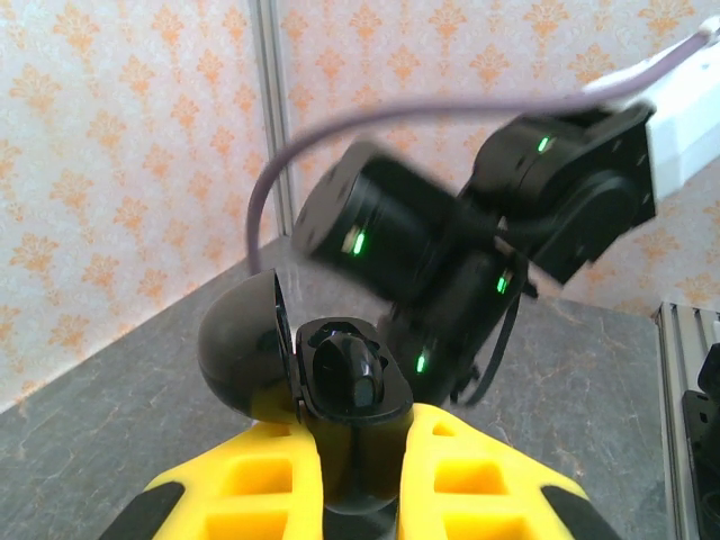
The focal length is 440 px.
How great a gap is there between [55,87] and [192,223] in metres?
0.289

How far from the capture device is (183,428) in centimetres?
51.0

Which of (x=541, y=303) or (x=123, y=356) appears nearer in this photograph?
(x=123, y=356)

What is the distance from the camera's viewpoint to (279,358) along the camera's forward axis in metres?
0.070

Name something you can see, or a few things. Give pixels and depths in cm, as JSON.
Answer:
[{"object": "black case", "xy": [343, 381], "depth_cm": 7.8}]

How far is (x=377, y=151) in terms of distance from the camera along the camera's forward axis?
0.192 m

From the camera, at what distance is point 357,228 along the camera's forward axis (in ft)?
0.643

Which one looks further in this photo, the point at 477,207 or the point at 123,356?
the point at 123,356

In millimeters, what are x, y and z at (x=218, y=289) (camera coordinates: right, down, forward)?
(-239, 33, 780)

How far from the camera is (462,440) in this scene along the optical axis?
0.073 meters

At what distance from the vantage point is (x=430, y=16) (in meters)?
0.680

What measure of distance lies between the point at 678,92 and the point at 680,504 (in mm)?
397

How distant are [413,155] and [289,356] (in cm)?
75.7

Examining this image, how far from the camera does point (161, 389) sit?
1.853 feet

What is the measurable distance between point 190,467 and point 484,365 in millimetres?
567

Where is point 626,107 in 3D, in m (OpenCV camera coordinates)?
(0.129, -0.078, 0.209)

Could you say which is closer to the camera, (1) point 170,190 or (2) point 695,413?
(2) point 695,413

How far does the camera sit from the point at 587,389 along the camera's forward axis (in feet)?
1.782
